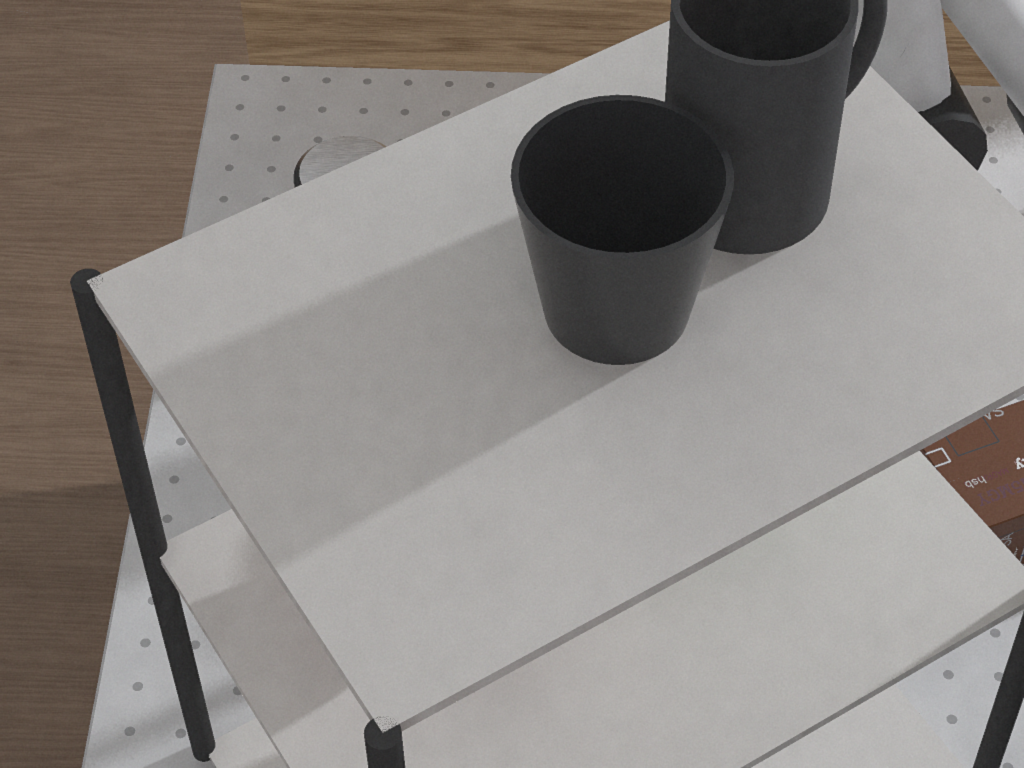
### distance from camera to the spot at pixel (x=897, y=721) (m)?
1.24 m

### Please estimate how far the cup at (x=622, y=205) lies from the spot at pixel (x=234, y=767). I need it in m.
0.48 m

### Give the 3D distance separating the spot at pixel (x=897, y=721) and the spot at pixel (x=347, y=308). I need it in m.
0.49 m

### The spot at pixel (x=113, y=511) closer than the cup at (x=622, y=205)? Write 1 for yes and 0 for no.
0

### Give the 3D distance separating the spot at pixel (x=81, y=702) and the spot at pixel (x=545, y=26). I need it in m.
0.81 m

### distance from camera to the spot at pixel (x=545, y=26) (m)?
1.74 m

